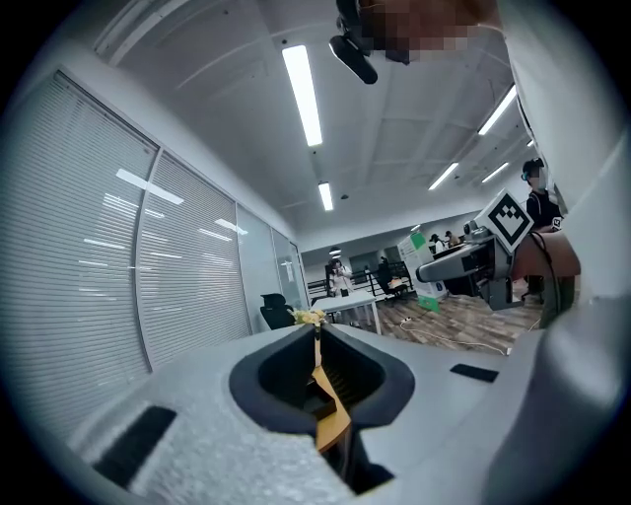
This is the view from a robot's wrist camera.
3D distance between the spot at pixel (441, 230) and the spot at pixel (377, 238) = 2.55 m.
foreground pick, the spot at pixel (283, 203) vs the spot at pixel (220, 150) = The spot at pixel (220, 150).
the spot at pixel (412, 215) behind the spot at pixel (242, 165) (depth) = 2.37 m.
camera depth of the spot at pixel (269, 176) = 3.00 m.
